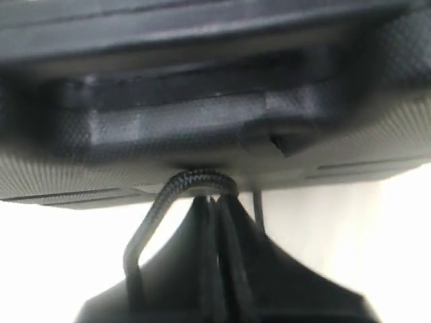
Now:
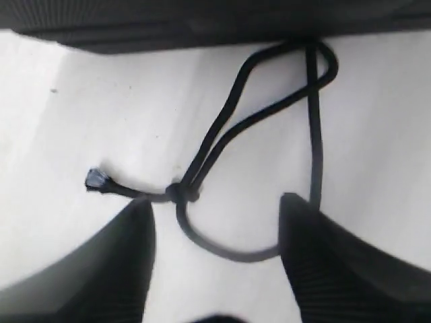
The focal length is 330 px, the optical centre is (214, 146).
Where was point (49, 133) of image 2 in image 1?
[35, 292]
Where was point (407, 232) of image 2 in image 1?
out of view
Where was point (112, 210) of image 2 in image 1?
out of view
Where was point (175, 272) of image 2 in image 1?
out of view
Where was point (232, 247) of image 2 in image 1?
out of view
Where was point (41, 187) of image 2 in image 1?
out of view
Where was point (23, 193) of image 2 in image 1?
out of view
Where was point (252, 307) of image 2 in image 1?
out of view
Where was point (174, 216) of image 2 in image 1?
out of view
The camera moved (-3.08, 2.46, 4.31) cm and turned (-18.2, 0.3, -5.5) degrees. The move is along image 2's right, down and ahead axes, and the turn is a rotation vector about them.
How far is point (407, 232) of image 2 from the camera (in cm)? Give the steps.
Match in image 1: out of view, so can't triangulate
Estimated depth ≈ 25.2 cm
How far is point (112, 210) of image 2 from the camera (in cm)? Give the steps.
Match in image 1: out of view, so can't triangulate
Estimated depth ≈ 26.4 cm
